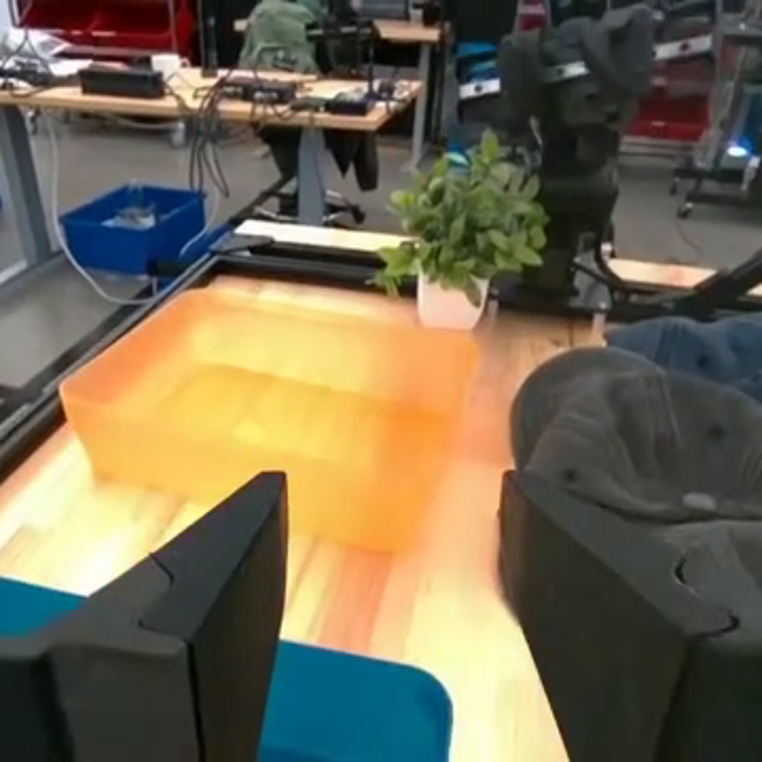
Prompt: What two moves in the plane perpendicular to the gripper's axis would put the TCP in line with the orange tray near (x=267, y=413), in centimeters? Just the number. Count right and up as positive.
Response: [-6.7, -15.3]

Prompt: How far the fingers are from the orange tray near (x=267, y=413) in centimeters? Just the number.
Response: 44.8

